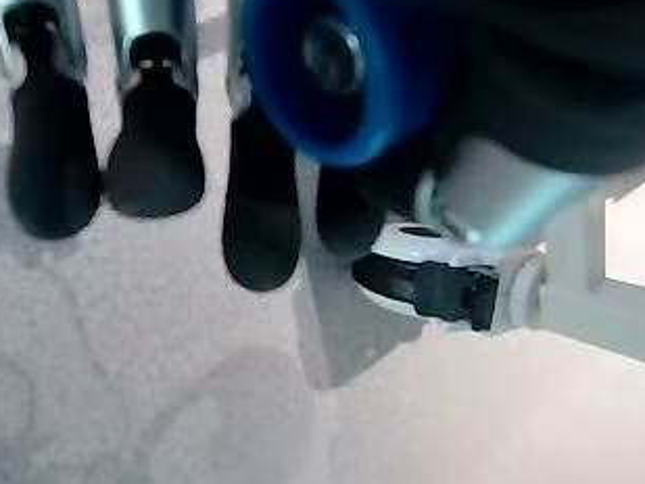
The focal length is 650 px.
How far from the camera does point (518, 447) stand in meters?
0.852

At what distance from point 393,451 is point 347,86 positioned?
2.146 ft

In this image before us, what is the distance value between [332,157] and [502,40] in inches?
0.98

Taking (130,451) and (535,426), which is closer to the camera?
(130,451)

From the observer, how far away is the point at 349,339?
61.8cm

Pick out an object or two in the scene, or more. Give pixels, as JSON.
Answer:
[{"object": "blue grip", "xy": [345, 51]}]

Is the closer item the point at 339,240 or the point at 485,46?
the point at 485,46

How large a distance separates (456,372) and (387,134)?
27.11 inches

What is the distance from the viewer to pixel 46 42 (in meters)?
0.112

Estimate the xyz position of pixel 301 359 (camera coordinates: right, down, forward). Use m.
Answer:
(-0.019, 0.106, 0.585)

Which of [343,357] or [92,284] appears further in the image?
[343,357]

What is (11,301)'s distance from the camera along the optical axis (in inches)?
16.17

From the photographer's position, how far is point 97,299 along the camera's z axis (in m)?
0.450

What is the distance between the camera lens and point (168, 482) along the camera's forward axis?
1.673 ft

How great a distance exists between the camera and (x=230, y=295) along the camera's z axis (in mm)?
525

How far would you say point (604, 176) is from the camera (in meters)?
0.082

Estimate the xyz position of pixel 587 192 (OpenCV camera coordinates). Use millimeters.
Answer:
(33, -6, 88)

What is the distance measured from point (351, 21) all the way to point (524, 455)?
2.881 feet
